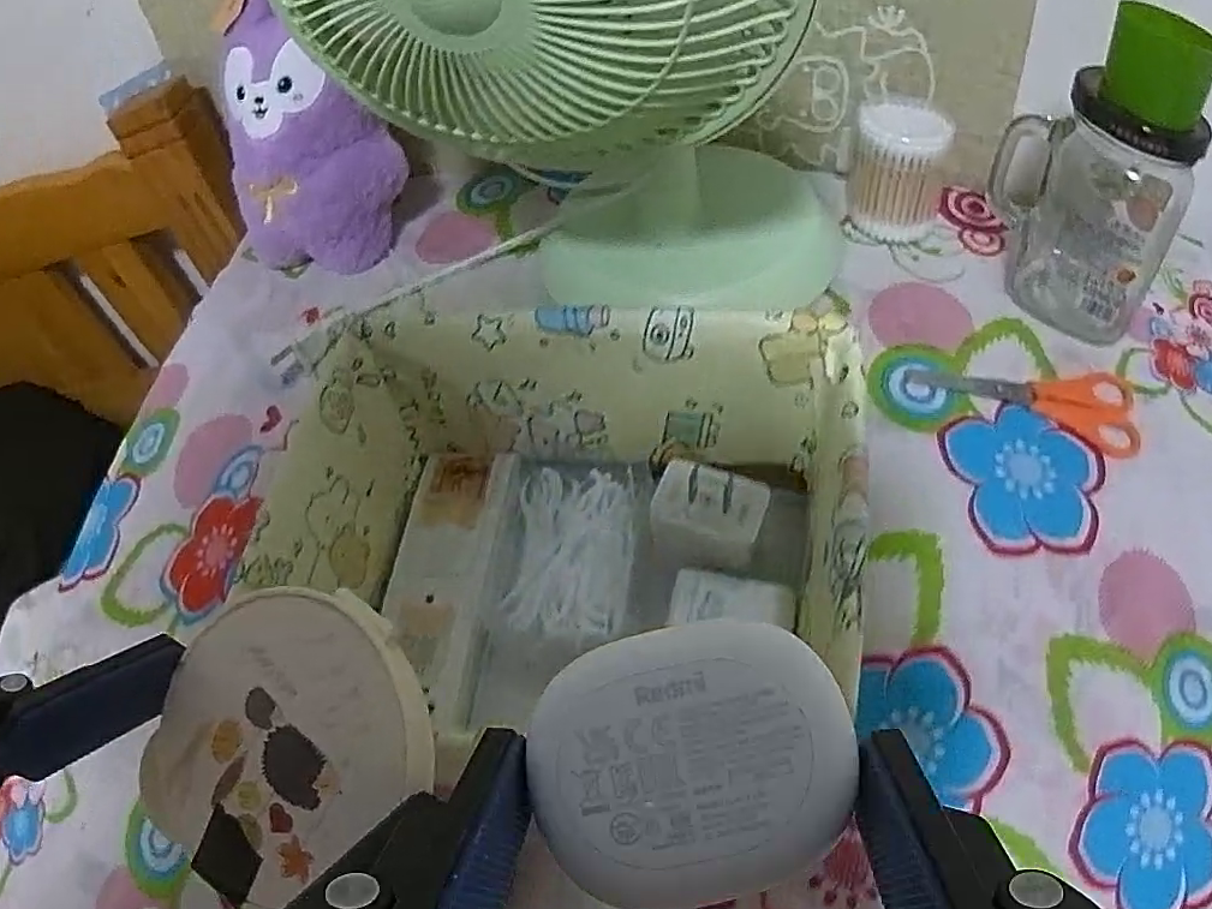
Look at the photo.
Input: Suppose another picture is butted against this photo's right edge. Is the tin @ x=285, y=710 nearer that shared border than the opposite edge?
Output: no
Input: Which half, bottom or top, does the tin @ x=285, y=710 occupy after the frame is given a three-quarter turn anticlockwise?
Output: top
